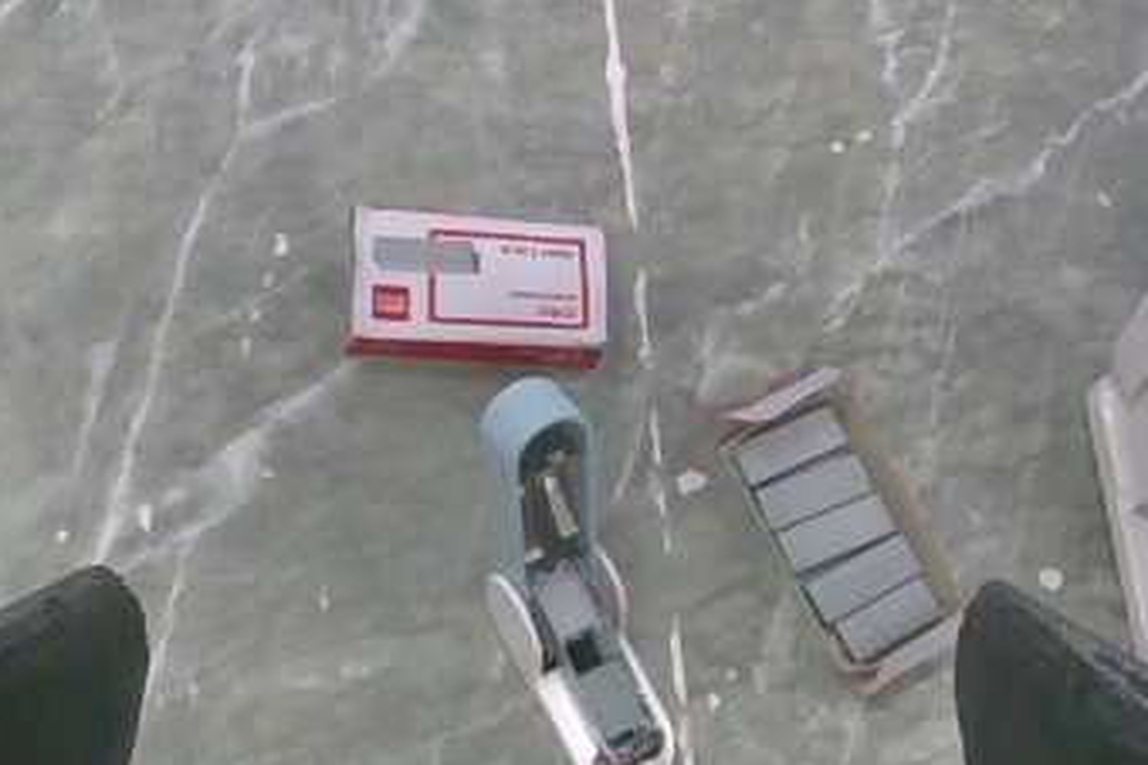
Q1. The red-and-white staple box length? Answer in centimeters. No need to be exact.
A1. 7

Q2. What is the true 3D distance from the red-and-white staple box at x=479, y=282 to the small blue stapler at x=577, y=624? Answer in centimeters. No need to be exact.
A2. 9

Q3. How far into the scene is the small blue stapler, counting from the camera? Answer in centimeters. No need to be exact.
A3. 37

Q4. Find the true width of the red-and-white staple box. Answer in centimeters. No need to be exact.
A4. 4

